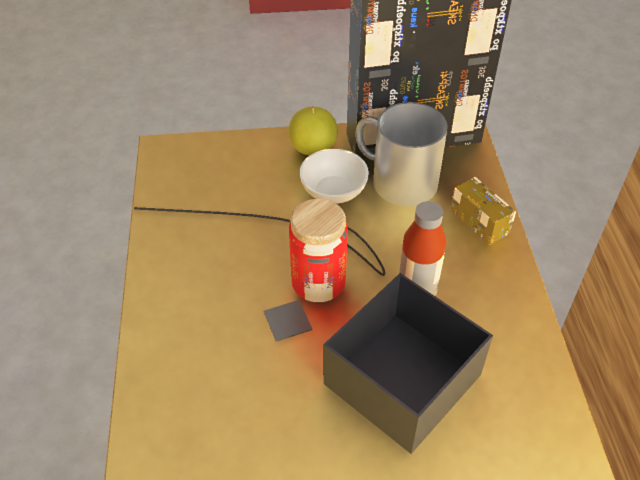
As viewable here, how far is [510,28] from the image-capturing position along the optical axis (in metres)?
2.920

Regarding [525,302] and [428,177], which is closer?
[525,302]

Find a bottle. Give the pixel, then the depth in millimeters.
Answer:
[424,247], 824 millimeters

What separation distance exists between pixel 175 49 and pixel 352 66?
1989 mm

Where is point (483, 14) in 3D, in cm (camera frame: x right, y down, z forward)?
(20.6, -28.5, 93.9)

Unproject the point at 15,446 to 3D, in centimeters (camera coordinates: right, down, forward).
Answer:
(-72.9, 49.4, 178.2)

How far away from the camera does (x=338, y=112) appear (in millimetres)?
2589

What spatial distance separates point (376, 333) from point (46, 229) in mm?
1625

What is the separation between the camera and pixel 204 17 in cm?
297.8

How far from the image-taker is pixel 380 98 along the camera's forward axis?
1008 millimetres

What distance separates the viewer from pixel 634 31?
2.903m

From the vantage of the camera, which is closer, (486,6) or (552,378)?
(552,378)

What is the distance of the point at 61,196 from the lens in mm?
2327

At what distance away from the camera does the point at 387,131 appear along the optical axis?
1.027 m

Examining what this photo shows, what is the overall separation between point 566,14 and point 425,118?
2265 mm

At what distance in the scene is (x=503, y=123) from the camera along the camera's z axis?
2547 millimetres

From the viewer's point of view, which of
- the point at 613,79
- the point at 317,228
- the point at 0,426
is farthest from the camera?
the point at 613,79

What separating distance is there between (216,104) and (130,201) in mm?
522
